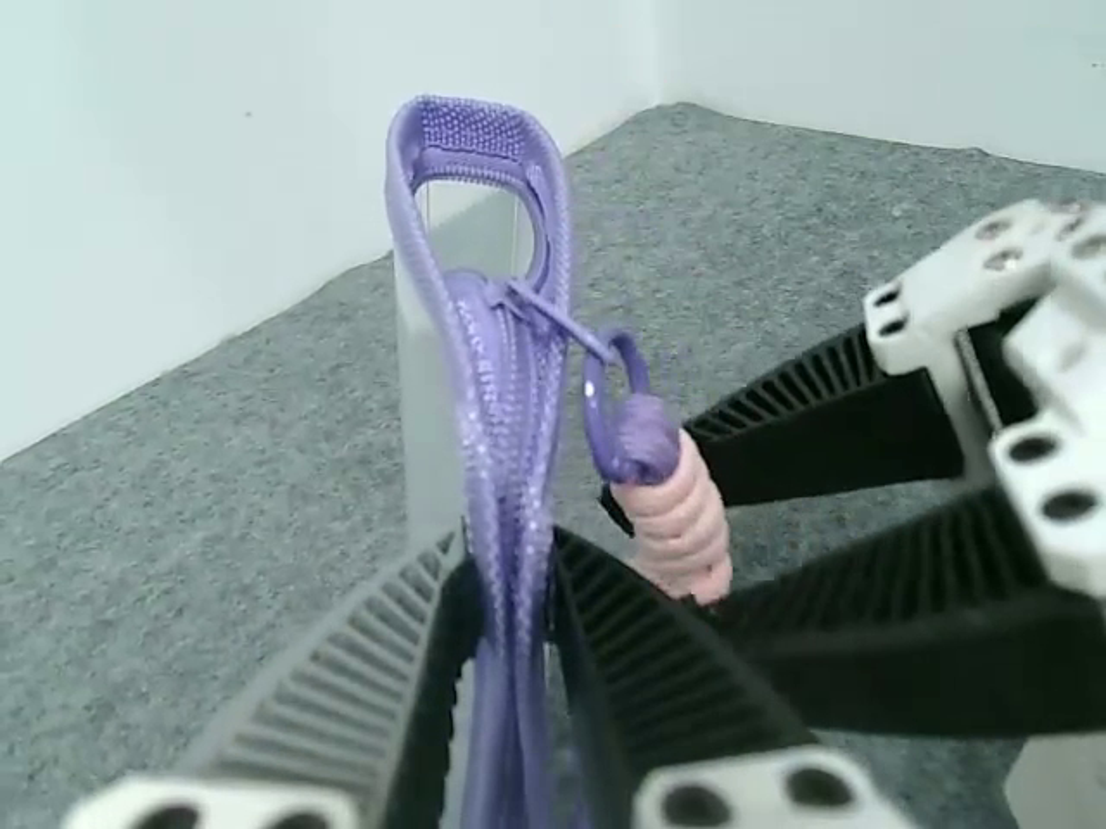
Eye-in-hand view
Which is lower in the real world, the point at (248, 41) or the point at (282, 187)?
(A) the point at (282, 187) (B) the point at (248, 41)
(A)
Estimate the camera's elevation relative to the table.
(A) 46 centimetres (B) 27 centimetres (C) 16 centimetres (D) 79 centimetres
(B)
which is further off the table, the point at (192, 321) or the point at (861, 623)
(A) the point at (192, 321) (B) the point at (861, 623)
(B)
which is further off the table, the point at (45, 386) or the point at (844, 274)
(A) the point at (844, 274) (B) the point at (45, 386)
(B)
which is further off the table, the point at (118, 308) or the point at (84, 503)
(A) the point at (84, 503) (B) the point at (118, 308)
(B)
